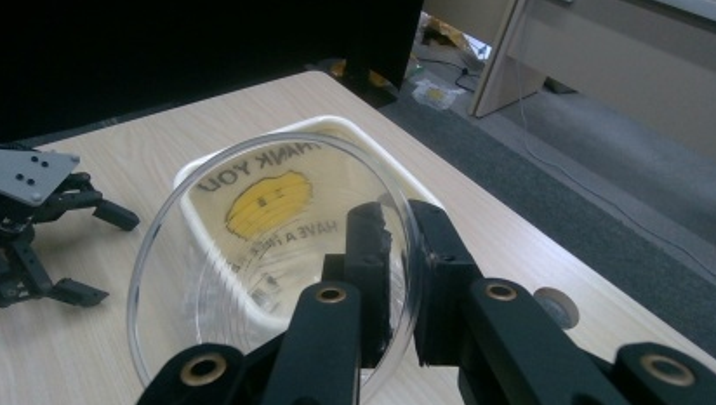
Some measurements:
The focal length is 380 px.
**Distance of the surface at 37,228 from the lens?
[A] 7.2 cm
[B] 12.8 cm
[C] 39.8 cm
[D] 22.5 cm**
[C]

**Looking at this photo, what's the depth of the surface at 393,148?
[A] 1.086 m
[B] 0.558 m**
[B]

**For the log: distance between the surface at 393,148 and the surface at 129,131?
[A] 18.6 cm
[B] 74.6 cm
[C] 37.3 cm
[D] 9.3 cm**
[C]

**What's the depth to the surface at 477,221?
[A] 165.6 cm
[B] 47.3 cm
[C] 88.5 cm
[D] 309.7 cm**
[B]

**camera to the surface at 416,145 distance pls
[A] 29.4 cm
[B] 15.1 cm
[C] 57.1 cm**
[C]

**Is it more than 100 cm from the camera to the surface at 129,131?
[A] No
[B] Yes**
[A]

